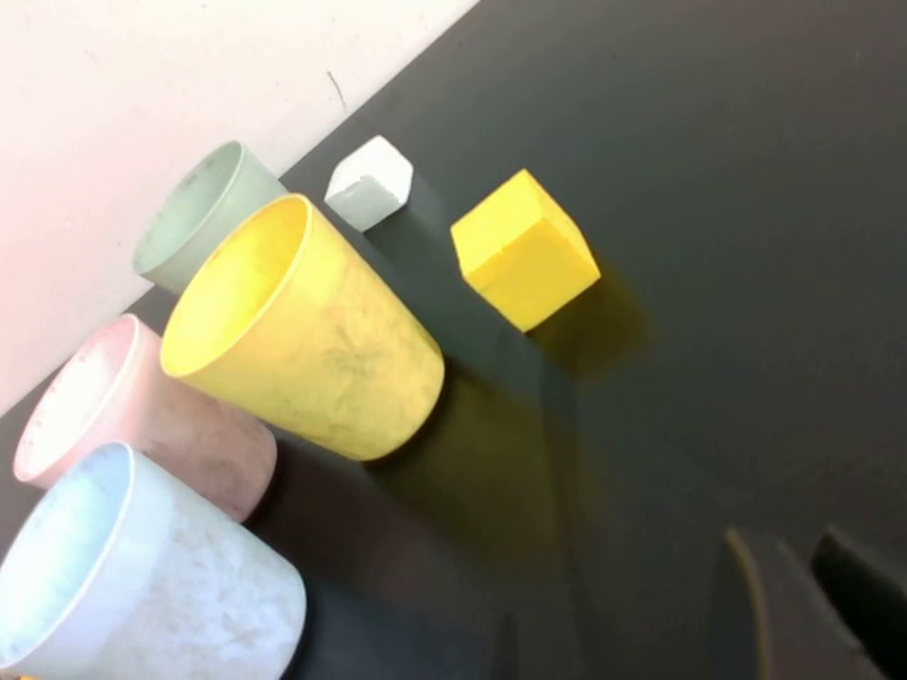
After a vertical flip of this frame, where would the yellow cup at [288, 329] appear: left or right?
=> Left
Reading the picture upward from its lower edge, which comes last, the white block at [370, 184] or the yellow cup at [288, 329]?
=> The white block
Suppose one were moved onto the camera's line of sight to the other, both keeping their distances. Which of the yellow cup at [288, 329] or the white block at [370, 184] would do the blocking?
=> The yellow cup
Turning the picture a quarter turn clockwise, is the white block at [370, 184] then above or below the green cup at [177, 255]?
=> Below
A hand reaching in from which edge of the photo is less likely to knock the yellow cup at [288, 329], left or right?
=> Right
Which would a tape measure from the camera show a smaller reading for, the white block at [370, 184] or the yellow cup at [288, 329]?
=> The yellow cup
